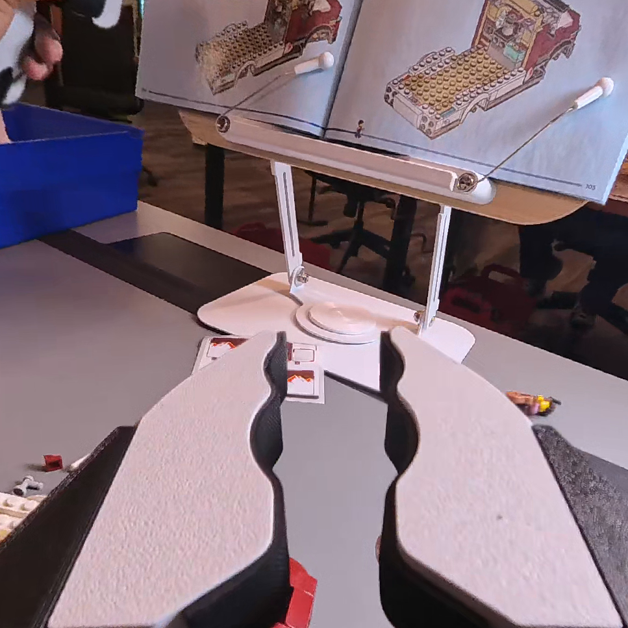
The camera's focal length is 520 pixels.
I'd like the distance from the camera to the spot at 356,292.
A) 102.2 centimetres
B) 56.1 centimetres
B)
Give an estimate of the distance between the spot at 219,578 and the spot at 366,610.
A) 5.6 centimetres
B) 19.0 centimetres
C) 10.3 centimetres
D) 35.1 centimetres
B)
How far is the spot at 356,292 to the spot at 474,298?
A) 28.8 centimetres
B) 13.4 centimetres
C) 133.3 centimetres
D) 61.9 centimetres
C)
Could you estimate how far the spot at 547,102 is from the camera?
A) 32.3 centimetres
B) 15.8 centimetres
A)
